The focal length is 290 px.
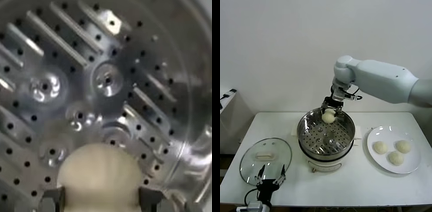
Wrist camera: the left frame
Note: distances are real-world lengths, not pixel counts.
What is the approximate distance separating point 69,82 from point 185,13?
13.7 cm

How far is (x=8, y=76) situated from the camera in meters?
0.30

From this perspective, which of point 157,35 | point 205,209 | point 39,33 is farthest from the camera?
point 205,209

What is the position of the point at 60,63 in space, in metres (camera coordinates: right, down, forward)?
(-0.050, -0.046, 0.315)

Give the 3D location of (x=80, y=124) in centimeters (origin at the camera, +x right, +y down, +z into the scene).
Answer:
(-2.9, 2.2, 32.6)

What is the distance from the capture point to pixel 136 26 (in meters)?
0.34

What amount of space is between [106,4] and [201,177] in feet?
0.69

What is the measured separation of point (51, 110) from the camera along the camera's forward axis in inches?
12.39

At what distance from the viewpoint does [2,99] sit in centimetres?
29.9

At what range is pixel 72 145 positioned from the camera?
323 mm

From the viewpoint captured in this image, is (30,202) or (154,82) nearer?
(30,202)

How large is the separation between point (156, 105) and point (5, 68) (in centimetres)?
17.8

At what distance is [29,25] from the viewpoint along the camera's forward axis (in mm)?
298

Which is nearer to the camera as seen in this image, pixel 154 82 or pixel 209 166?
pixel 209 166

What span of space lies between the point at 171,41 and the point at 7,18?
185 mm

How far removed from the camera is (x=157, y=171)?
357mm

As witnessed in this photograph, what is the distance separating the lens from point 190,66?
1.140 feet

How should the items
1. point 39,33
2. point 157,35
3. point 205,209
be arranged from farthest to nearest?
point 205,209 → point 157,35 → point 39,33

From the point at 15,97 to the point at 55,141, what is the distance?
0.07 m

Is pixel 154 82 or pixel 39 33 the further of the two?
pixel 154 82

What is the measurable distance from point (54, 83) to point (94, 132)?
0.07 m

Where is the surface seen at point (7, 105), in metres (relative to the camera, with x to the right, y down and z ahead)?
(-0.105, -0.001, 0.301)

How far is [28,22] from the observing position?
0.974 feet
